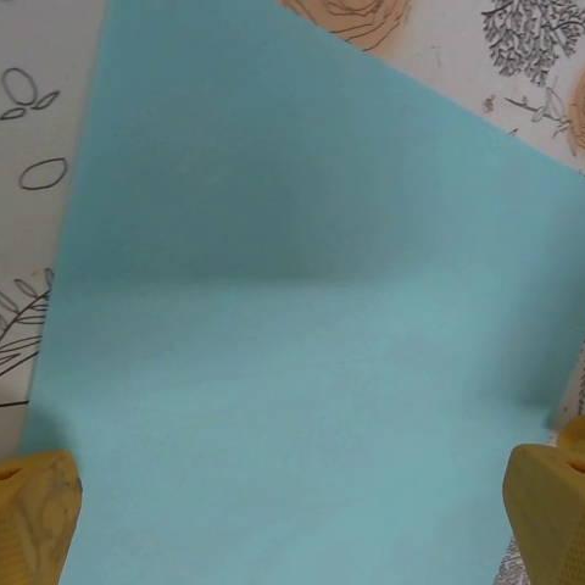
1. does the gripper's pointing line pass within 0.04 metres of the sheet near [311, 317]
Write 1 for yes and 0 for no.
1
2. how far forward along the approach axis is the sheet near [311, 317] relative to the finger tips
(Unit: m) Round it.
About 0.04 metres
